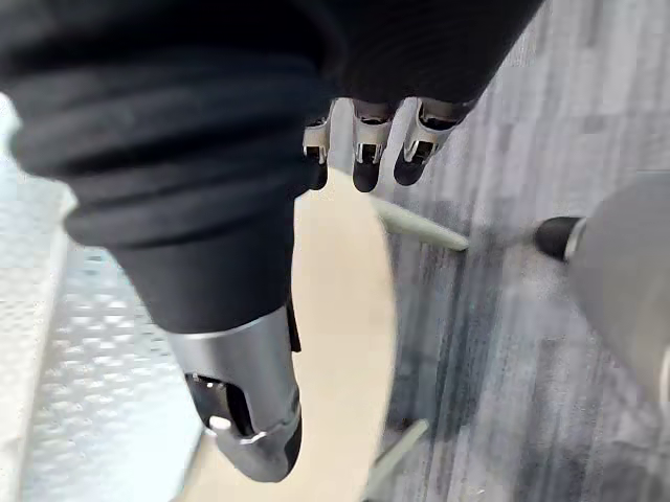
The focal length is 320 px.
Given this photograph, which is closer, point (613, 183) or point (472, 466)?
point (613, 183)

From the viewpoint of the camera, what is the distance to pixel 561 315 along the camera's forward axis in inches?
20.70

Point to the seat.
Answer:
(347, 293)

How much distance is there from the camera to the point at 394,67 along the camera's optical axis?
0.233 feet

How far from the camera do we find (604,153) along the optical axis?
1.608 ft

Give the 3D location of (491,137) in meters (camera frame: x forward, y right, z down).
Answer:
(0.580, 0.303, -0.229)

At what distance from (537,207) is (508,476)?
474 millimetres

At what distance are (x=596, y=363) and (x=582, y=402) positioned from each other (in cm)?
6.7

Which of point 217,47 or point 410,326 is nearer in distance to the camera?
point 217,47

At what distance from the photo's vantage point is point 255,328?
0.062m

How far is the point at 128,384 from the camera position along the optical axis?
20.4 centimetres

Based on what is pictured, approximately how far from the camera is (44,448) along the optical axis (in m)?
0.176

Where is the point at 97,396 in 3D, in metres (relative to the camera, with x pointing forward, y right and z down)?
(0.191, -0.137, 0.081)

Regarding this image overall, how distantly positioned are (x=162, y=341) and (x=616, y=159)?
651mm

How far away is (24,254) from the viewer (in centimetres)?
33.1

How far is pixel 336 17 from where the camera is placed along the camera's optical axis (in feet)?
0.170

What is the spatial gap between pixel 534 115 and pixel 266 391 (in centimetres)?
66.3

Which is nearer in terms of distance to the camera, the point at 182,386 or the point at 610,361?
the point at 182,386
